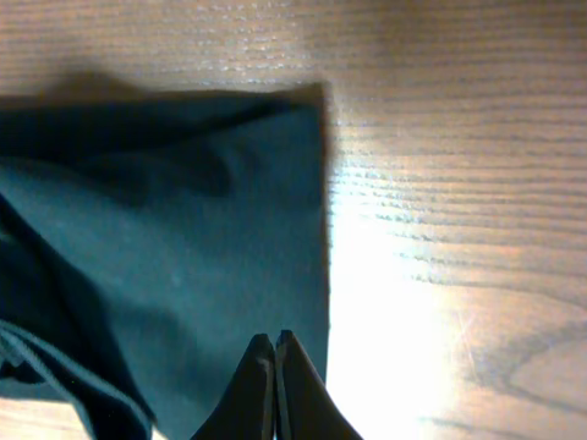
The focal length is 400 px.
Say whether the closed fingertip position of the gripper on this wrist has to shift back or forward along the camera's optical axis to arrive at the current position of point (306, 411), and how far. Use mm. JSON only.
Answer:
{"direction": "back", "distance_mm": 35}

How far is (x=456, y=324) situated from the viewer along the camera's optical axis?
0.599 ft

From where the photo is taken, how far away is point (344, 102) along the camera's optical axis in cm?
15.6

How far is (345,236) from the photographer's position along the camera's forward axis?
0.17 metres

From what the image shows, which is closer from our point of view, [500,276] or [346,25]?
[346,25]

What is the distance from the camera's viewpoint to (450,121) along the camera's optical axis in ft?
0.50

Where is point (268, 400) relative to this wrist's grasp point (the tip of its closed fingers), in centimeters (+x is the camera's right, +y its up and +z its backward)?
(0.1, 0.4, 2.9)

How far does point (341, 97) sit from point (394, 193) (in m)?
0.04

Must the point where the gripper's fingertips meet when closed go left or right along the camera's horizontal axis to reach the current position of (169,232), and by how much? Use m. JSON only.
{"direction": "left", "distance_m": 0.042}

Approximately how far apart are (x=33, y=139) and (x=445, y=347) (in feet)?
0.69

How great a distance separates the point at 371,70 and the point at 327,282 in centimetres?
9.2

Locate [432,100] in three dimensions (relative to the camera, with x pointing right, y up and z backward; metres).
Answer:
(0.052, 0.045, -0.151)

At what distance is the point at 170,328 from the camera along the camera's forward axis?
0.17 meters

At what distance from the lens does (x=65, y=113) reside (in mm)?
170

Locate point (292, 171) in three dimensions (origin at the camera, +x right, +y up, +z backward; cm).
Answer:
(-0.1, 2.0, -16.1)

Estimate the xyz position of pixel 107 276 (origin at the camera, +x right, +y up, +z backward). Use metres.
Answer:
(-0.078, -0.024, -0.161)

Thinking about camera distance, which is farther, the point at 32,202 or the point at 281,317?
the point at 281,317

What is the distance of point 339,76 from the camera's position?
0.500ft

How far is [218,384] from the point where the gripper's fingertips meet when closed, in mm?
96

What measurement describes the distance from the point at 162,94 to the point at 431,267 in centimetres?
13.6

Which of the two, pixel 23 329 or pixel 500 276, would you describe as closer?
pixel 23 329

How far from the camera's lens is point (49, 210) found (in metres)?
0.14

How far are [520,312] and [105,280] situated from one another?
17.8cm

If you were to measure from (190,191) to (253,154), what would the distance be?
0.095 feet

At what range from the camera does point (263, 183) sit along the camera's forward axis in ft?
0.52
